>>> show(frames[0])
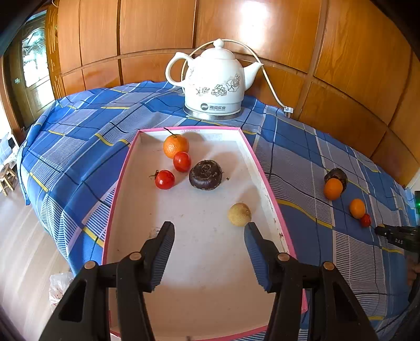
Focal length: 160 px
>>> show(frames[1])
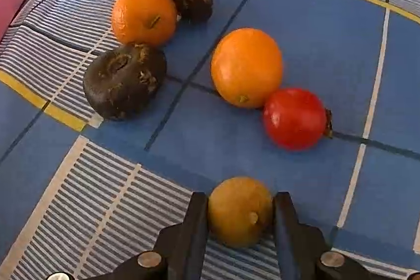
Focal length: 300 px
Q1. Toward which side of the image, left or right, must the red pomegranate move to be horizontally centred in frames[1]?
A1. left

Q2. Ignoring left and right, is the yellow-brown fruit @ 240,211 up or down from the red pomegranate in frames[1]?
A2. down

